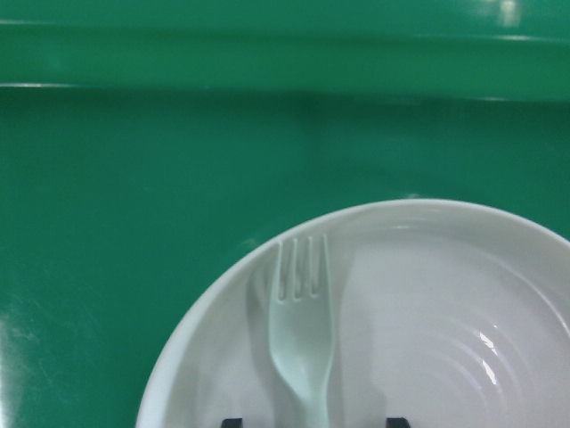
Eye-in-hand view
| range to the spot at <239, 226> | 6 inches |
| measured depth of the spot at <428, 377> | 6 inches |
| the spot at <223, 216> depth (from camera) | 6 inches |
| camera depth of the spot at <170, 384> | 6 inches |
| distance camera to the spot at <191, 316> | 6 inches |
